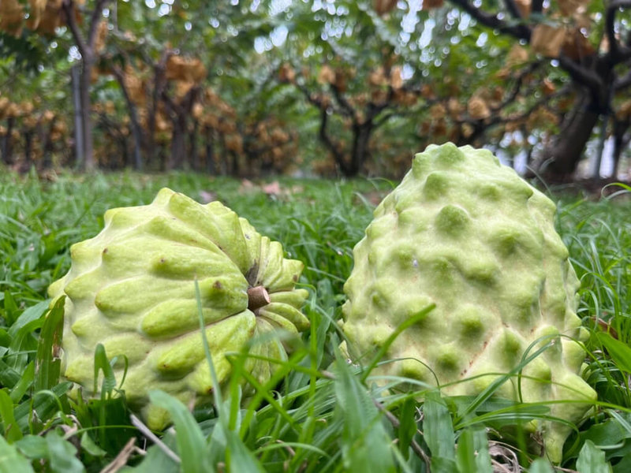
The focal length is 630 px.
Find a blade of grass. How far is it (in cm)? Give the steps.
Pixel: (50, 348)
Edge pixels: (43, 389), (60, 297)
Span in pixels = √((60 - 43)² + (389 - 297)²) = 94 px
Actual span ≈ 4.1 cm
Depth = focal length · actual span / span in pixels = 630 · 4.1 / 94 = 27.5 cm
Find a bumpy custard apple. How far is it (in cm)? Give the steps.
Pixel: (470, 285)
Edge pixels: (401, 181), (567, 434)
Span in pixels = √((567 - 401)² + (434 - 181)²) = 303 px
Actual span ≈ 13.2 cm
Depth = focal length · actual span / span in pixels = 630 · 13.2 / 303 = 27.4 cm
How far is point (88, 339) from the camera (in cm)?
26.7
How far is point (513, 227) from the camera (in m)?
0.27
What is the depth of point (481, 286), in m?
0.27
